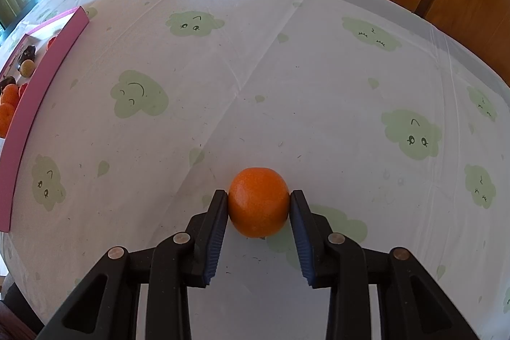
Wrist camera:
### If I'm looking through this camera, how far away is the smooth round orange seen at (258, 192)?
Approximately 0.110 meters.

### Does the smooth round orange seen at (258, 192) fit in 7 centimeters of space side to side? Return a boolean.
True

